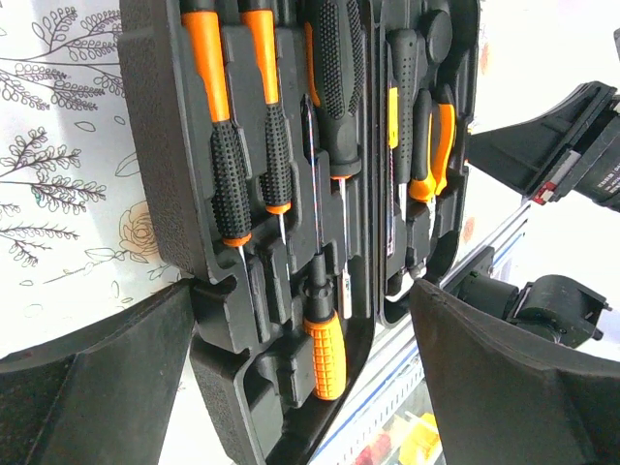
Current distance from fingertips to the black tool case near 250,354?
Answer:
I estimate 1.4 inches.
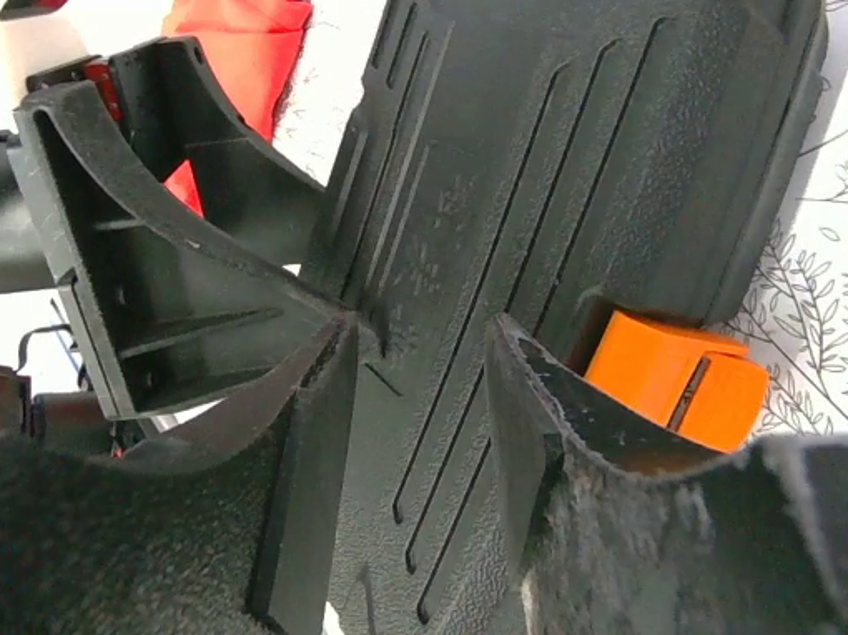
Current distance from fingertips to the black tool case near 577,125?
Answer:
I estimate 2.6 inches.
